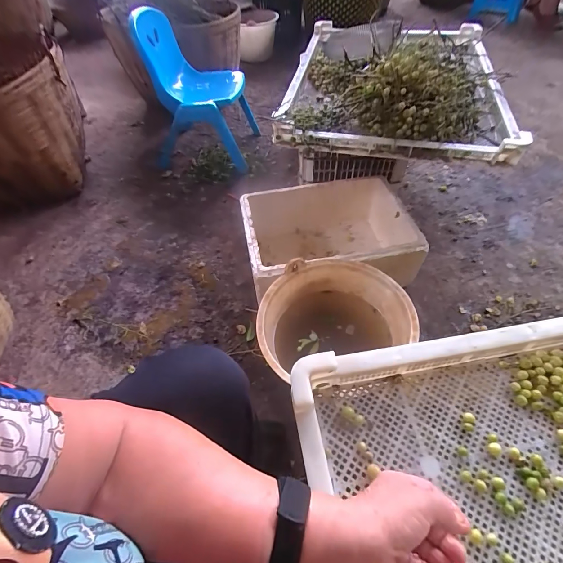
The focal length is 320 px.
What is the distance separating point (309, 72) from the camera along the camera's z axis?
110.1 centimetres

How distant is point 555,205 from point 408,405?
1138 mm

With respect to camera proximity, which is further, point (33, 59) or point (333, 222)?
point (33, 59)

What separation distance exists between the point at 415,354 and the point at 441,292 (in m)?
0.584

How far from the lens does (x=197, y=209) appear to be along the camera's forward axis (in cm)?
123.0

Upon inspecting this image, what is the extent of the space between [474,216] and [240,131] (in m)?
1.284

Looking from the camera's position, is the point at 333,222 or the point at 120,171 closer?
the point at 333,222

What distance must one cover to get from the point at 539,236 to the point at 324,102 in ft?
2.650

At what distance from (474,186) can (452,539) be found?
3.979ft

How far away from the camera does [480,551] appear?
346mm

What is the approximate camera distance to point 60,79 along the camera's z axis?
44.06 inches

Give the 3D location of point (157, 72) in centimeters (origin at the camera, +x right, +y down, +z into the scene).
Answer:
(-48.7, -82.1, 126.9)

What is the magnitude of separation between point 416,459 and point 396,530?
0.562ft

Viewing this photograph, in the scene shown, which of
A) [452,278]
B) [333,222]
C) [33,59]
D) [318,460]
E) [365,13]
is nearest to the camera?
[318,460]

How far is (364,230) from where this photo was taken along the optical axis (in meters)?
1.087

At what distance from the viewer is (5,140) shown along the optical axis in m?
1.012

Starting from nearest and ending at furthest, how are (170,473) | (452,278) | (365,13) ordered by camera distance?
(170,473)
(452,278)
(365,13)

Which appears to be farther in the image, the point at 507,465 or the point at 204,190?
the point at 204,190

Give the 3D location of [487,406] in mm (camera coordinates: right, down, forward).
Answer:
(272, 165, 428)

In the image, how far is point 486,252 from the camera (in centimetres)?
101.0

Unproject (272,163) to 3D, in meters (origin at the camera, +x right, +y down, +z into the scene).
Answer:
(-0.040, -0.514, 1.414)

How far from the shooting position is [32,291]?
0.992 metres

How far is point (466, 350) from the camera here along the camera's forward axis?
0.430 m
